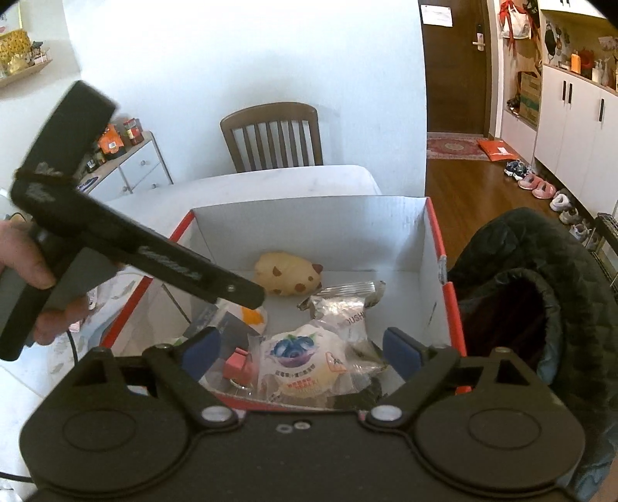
Calculate the distance from the blueberry bun packet seen at (305, 363) to the surface at (289, 380).
Estimated: 1.9 centimeters.
How far back from the lens is the surface at (317, 163)?
It's about 114.3 centimeters away.
What's the camera depth reading for the blueberry bun packet seen at (305, 363)?
20.4 centimeters.
How much farther into the scene does the surface at (345, 316) lie than the surface at (221, 406)?
Looks like 20.4 centimeters.
